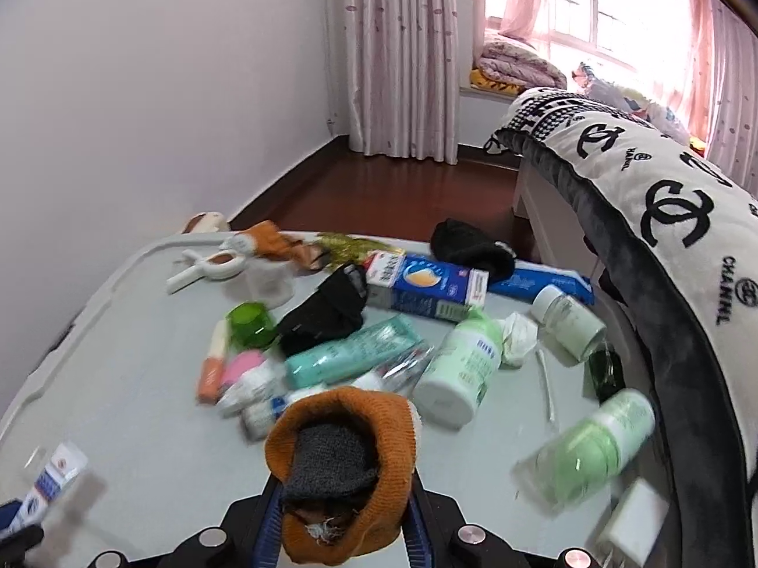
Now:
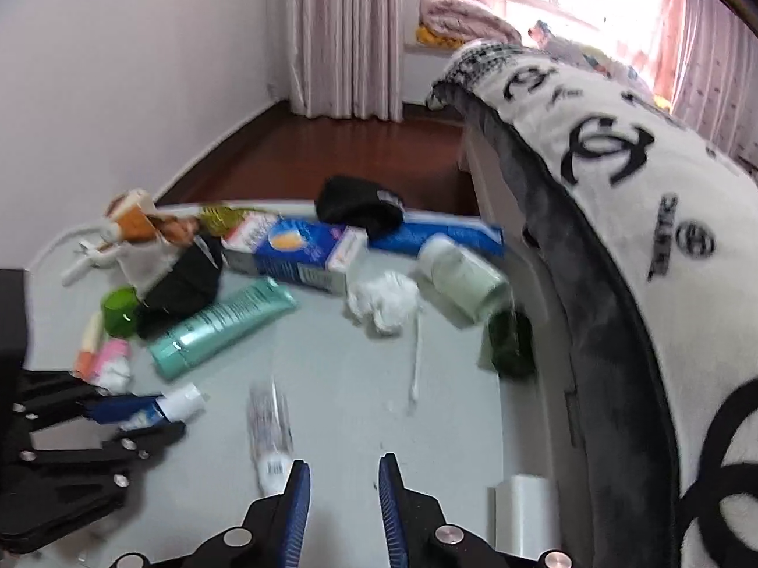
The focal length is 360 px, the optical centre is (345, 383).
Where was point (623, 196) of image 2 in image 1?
[695, 257]
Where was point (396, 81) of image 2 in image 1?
[452, 123]
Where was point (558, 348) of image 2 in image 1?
[640, 382]
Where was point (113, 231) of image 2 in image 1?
[248, 244]
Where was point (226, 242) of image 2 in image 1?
[366, 274]
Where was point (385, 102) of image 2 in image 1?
[441, 144]
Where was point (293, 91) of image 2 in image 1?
[352, 128]
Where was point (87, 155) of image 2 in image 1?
[163, 172]
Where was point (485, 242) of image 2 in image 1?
[580, 291]
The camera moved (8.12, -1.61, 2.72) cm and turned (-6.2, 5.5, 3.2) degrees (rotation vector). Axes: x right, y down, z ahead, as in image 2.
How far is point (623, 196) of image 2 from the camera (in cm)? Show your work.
Match in image 1: (695, 257)
Lens distortion: too large to triangulate
Depth: about 15.6 cm
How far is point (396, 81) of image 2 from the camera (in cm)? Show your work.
Match in image 1: (452, 123)
Lens distortion: too large to triangulate
Depth: about 123.9 cm
